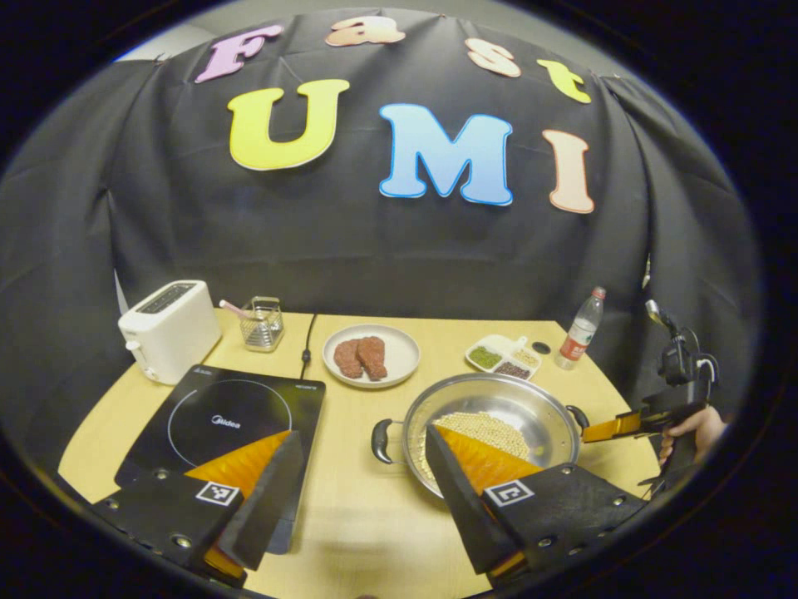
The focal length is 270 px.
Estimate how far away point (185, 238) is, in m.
0.673
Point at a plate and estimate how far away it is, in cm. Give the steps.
Location: (400, 346)
Endpoints: (322, 356), (419, 356)
Apparent size = 419 - 322 = 97 px
Actual size ≈ 21.9 cm
Depth = focal length · actual size / apparent size = 270 · 21.9 / 97 = 61.0 cm
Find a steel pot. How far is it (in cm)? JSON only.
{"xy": [503, 396], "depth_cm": 42.2}
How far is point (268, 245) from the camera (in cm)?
69.3
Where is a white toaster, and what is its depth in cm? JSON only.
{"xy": [170, 329], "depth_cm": 42.3}
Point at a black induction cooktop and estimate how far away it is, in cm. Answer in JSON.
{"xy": [226, 408], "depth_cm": 36.4}
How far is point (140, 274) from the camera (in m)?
0.713
